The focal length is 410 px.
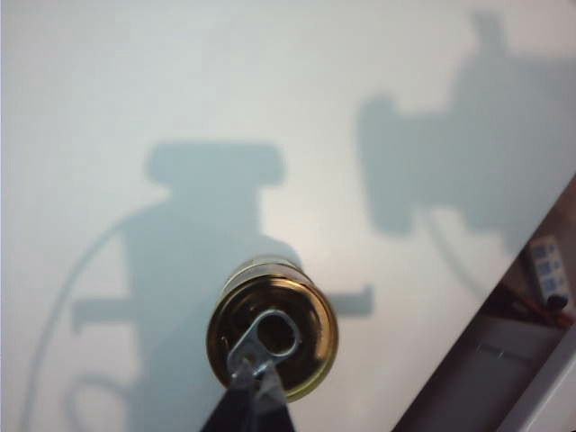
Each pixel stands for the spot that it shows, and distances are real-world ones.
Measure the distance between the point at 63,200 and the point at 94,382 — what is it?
0.391 ft

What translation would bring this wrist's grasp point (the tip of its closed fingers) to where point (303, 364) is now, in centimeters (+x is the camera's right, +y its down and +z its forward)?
(1.3, 2.3, 7.5)

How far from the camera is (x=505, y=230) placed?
0.937 ft

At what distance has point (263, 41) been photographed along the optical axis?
10.91 inches

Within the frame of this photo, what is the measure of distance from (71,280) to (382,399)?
0.719ft

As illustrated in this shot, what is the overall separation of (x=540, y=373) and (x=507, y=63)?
0.235 meters

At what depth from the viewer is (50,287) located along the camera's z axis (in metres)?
0.264

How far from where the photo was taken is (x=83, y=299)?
266mm

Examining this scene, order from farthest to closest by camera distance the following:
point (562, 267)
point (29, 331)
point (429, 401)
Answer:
point (562, 267) > point (429, 401) > point (29, 331)

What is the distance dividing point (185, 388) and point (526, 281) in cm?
103.3

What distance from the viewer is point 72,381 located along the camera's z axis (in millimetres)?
263

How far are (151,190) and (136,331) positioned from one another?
0.093 metres

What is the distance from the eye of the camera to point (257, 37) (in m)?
0.277

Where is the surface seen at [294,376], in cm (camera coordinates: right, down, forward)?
(0.0, 6.6, 16.9)

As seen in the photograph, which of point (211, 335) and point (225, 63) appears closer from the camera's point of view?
point (211, 335)

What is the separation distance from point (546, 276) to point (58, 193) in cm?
109.0

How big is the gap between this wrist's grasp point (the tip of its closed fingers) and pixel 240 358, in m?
0.071

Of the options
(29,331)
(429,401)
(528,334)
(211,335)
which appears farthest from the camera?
(429,401)

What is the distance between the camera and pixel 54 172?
0.874ft

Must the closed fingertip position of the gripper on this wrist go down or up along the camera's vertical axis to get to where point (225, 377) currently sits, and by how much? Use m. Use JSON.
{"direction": "down", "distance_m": 0.028}

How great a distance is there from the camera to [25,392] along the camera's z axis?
26.1cm

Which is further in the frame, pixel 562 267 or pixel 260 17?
pixel 562 267

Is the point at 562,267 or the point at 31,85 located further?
the point at 562,267

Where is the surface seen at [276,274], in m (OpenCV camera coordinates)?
(-0.008, 0.024, 0.171)

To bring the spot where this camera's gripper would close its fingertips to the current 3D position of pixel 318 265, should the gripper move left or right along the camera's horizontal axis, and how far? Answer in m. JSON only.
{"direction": "right", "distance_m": 0.025}

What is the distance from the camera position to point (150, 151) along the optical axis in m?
0.271

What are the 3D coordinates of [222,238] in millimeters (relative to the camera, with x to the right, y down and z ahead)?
(-49, 14, 272)
